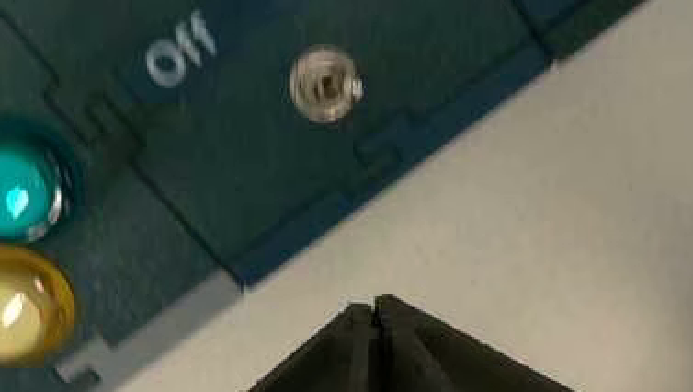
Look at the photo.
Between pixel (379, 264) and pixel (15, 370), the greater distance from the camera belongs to pixel (379, 264).
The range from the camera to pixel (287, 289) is twelve inches.
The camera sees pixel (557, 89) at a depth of twelve inches.
